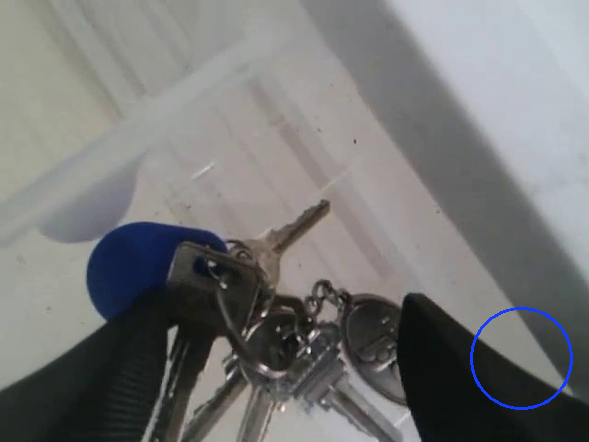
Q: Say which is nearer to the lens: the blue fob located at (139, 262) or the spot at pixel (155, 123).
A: The blue fob located at (139, 262) is nearer.
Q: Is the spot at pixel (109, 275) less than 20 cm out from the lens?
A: yes
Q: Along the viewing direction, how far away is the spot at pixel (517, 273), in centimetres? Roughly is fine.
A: The spot at pixel (517, 273) sits about 30 cm away.
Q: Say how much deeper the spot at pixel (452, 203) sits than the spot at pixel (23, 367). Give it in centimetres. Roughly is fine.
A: It's 8 cm farther away.
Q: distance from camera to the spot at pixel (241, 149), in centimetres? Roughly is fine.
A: The depth is 28 cm.
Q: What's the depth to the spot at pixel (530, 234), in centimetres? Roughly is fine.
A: 30 cm or so.
